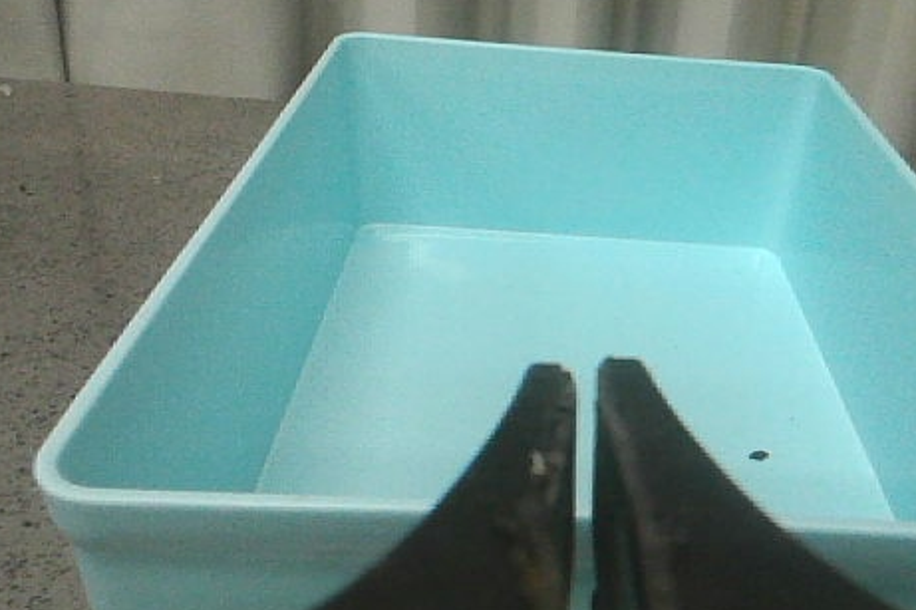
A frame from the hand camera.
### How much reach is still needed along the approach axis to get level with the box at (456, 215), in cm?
About 37.3 centimeters.

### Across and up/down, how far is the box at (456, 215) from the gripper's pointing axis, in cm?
6.0 centimeters left; 11.2 centimeters down.

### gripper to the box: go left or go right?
Left.

